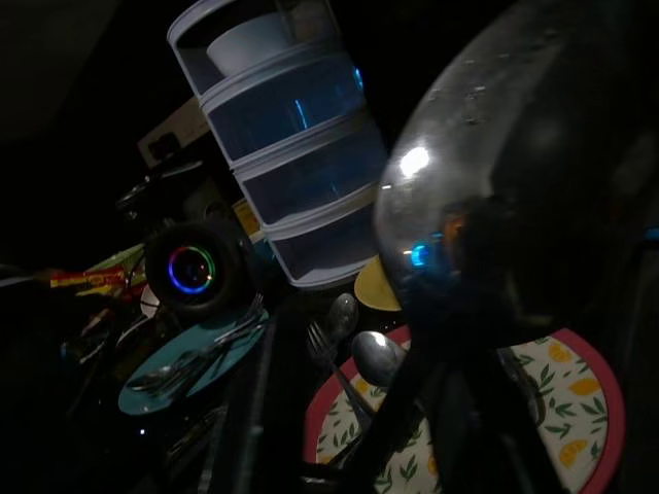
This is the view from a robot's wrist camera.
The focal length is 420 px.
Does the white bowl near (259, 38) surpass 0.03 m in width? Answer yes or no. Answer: yes
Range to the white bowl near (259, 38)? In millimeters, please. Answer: 527 mm
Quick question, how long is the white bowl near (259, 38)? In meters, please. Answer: 0.108 m
